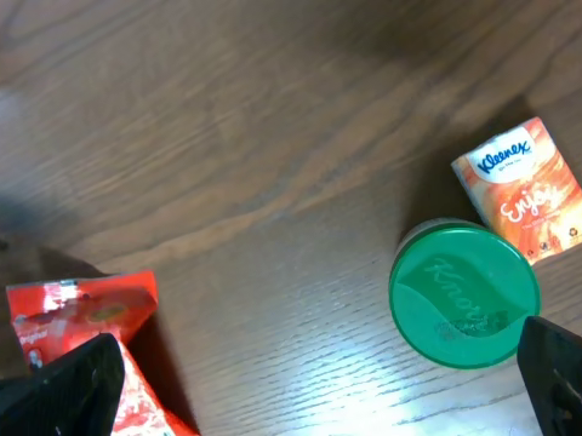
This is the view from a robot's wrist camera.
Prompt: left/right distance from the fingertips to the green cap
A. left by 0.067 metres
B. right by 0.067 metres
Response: B. right by 0.067 metres

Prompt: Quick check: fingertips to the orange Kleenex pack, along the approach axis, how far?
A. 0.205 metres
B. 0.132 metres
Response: B. 0.132 metres

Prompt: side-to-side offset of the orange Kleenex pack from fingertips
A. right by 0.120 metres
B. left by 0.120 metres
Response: A. right by 0.120 metres

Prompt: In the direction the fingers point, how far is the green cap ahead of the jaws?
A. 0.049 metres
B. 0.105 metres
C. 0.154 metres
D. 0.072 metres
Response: D. 0.072 metres

